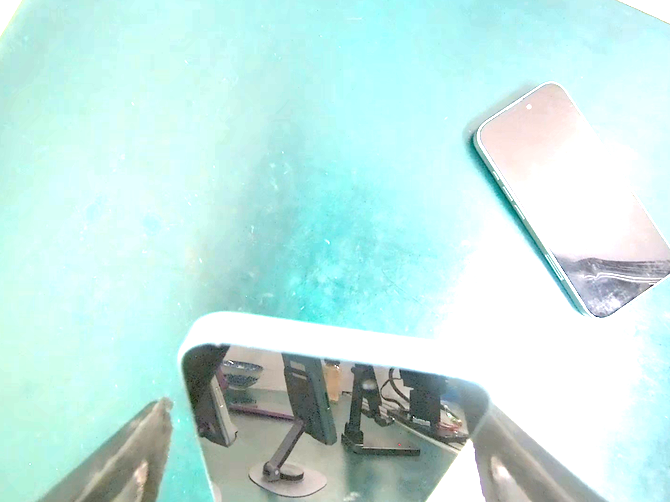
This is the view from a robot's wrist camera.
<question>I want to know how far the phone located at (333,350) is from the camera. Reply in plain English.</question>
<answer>The phone located at (333,350) sits 66 mm from the camera.</answer>
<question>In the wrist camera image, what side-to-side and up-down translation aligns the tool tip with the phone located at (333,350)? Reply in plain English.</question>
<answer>For a straight-on approach to the phone located at (333,350), shift the end effector 3 mm right and 39 mm up.</answer>
